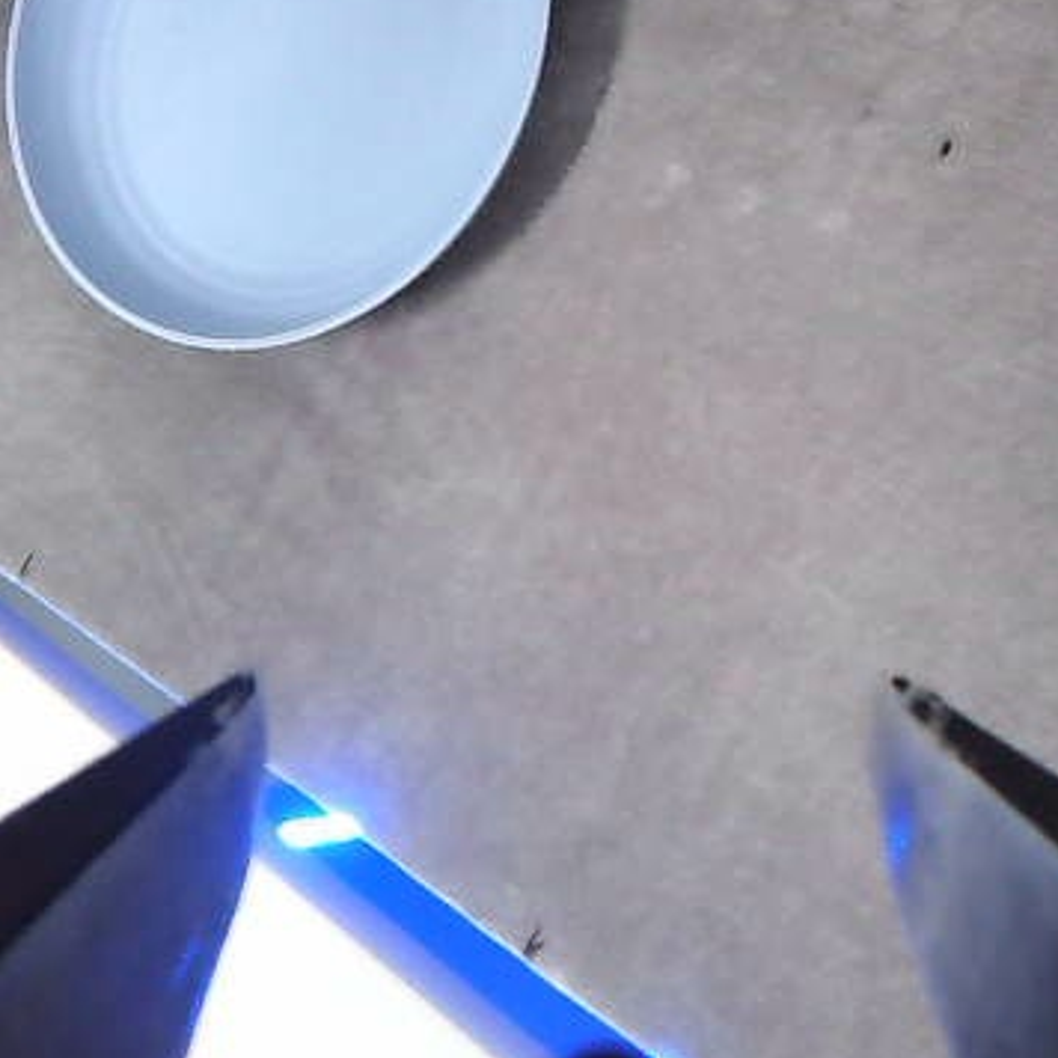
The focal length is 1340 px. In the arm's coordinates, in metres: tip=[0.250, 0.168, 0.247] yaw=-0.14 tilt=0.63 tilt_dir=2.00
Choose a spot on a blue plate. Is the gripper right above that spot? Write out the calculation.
Blue plate: at (286, 40)
Where the gripper would land: (913, 678)
Gap right in the picture: about -0.192 m
Gap up in the picture: about 0.201 m
Picture right, in the arm's axes = (cos(yaw), sin(yaw)) = (cos(-0.14), sin(-0.14)) = (0.990, -0.140)
Picture up, in the arm's axes = (-sin(yaw), cos(yaw)) = (0.140, 0.990)
Move = gap right * picture right + gap up * picture up = -0.192 * (0.990, -0.140) + 0.201 * (0.140, 0.990) = (-0.162, 0.226) m
Target = tip + move = (0.250, 0.168) + (-0.162, 0.226) = (0.088, 0.394) m
Distance to move = sqrt((-0.162)^2 + 0.226^2) = 0.278 m
Lined up (within 0.02 m)? 0.278 >= 0.02, so no
